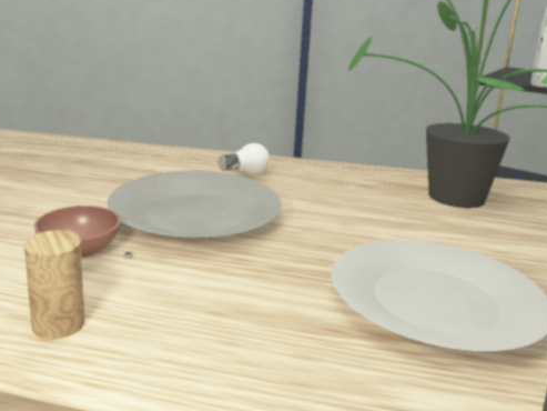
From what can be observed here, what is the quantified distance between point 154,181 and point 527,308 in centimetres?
47.8

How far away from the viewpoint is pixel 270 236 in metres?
0.700

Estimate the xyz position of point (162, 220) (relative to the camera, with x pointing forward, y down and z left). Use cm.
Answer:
(71.1, 1.9, 13.8)

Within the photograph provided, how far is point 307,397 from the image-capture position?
1.474ft

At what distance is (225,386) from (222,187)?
15.55 inches

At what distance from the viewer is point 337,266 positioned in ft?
1.987

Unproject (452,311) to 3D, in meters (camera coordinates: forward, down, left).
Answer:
(0.567, 0.097, -0.165)

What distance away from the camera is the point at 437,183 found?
0.821 meters

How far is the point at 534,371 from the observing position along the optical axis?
501 millimetres

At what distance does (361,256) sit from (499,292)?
13.6 cm

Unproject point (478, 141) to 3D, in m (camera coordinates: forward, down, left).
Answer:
(0.777, -0.084, -0.265)

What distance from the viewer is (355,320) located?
1.799 feet

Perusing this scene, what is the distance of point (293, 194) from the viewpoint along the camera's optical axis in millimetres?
829

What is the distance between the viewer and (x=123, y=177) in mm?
856

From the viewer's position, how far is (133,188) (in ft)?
2.523
